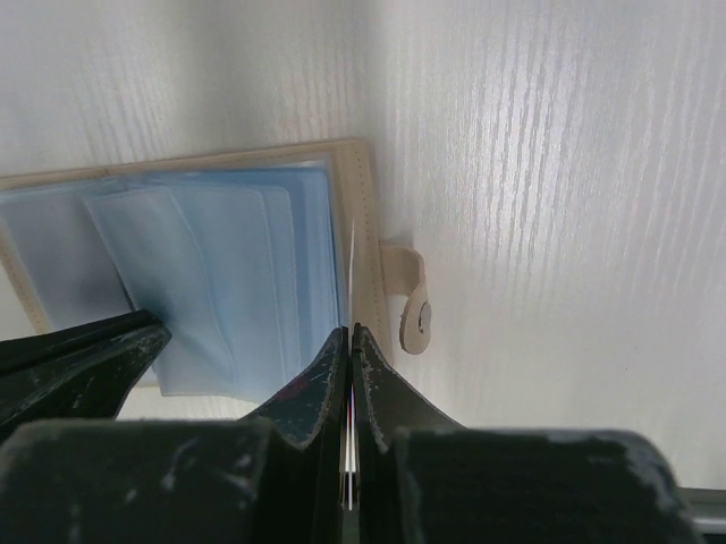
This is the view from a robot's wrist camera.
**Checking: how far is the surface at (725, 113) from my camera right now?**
14.0 centimetres

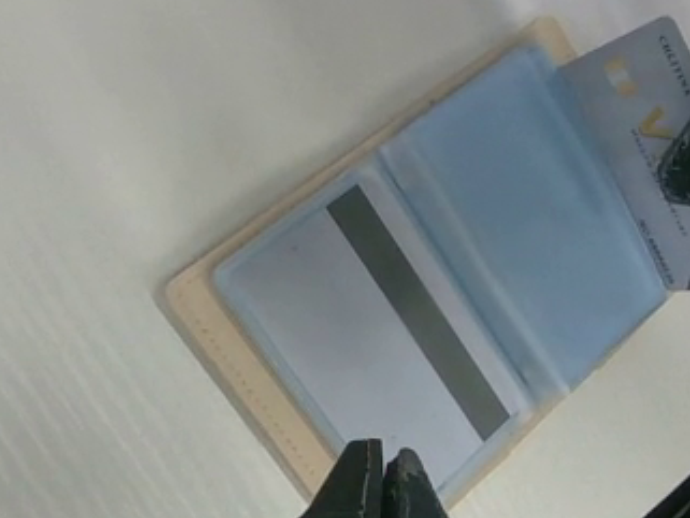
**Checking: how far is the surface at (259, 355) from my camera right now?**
23.2 centimetres

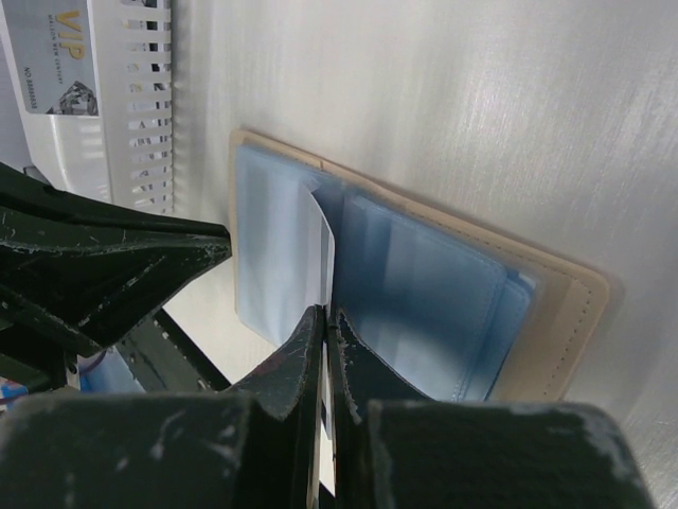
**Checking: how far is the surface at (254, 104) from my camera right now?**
17.6 centimetres

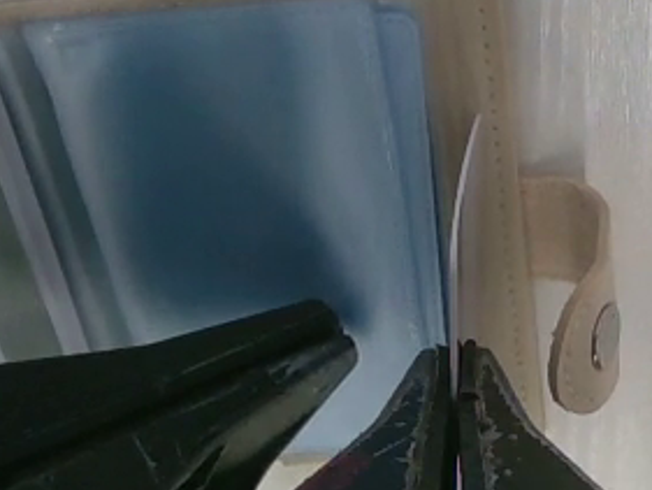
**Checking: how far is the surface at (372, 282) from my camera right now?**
17.3 centimetres

